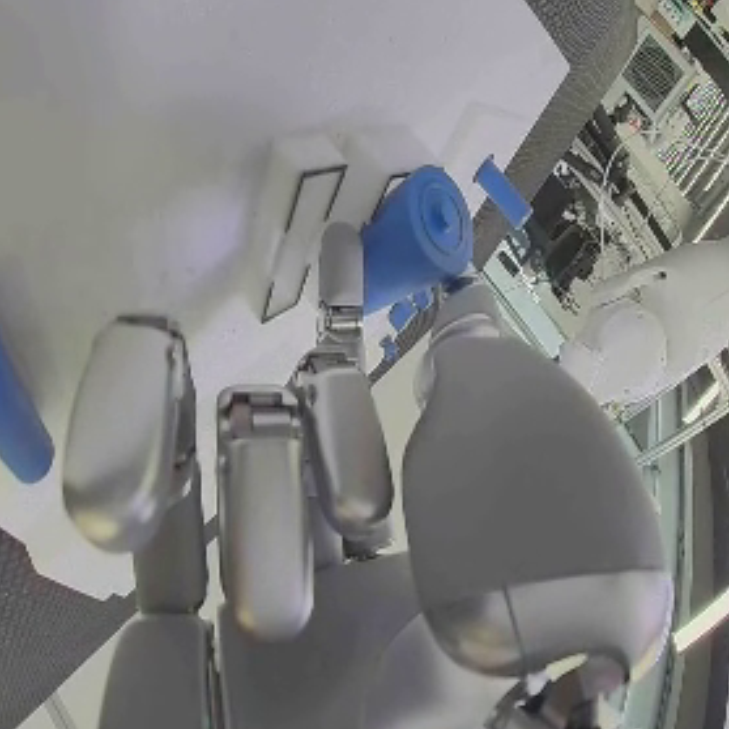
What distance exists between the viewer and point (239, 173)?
0.281 ft

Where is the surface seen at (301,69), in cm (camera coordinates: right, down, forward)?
(-1.7, -6.0, 7.7)

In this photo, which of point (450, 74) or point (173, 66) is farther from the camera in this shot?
point (450, 74)

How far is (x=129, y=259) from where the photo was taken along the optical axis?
76 millimetres

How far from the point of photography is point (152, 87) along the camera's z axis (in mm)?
54

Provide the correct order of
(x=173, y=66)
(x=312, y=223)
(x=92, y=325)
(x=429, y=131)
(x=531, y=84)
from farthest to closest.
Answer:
1. (x=531, y=84)
2. (x=429, y=131)
3. (x=312, y=223)
4. (x=92, y=325)
5. (x=173, y=66)

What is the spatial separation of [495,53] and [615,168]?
2.235ft

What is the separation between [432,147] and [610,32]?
0.930ft

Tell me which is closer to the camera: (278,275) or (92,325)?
(92,325)

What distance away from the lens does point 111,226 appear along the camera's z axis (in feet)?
0.216

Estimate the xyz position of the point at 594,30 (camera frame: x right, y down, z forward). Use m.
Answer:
(0.185, -0.223, 0.197)

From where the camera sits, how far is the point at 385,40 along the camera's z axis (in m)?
0.087

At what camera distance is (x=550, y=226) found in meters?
1.506

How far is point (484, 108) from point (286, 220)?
133 millimetres

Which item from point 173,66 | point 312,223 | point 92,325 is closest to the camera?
point 173,66

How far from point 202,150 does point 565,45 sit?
0.253m

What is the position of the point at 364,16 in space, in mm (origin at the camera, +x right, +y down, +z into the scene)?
(-2, -75, 77)

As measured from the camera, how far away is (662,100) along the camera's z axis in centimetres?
149.3

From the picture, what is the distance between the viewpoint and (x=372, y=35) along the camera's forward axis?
0.083 meters

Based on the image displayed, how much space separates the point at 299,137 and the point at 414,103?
0.176 ft

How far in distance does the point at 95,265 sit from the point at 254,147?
0.046m

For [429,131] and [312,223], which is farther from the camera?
[429,131]

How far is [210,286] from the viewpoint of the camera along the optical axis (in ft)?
0.347
